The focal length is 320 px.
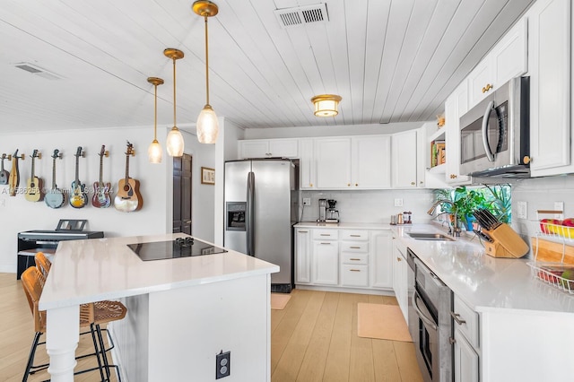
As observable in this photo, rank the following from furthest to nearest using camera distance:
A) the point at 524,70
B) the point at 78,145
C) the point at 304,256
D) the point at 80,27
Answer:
the point at 78,145
the point at 304,256
the point at 80,27
the point at 524,70

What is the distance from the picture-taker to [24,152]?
17.6ft

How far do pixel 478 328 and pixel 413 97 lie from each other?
2834mm

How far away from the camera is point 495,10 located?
73.1 inches

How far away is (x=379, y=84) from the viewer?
10.3ft

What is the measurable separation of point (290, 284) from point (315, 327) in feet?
3.72

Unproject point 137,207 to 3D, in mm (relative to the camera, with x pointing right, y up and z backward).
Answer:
(-2243, -249, -4832)

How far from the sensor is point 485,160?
184cm

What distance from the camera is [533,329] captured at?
47.4 inches

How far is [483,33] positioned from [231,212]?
324 centimetres

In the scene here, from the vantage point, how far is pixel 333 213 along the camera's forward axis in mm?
4812

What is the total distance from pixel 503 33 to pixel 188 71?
93.1 inches

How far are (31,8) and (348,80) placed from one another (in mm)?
2341

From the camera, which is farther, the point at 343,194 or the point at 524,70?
the point at 343,194

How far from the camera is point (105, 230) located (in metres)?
5.05

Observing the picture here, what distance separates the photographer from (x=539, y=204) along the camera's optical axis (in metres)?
2.01

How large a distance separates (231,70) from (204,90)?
0.65 meters

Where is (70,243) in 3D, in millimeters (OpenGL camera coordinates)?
(-1823, -442, -2707)

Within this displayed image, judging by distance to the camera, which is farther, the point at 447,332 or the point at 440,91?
the point at 440,91

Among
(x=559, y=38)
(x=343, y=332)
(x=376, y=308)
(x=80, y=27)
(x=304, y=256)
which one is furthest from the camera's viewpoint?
(x=304, y=256)

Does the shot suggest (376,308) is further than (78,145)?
No

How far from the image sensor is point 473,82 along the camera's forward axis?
2152 mm

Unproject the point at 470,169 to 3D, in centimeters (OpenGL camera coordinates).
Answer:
(121, 14, -212)
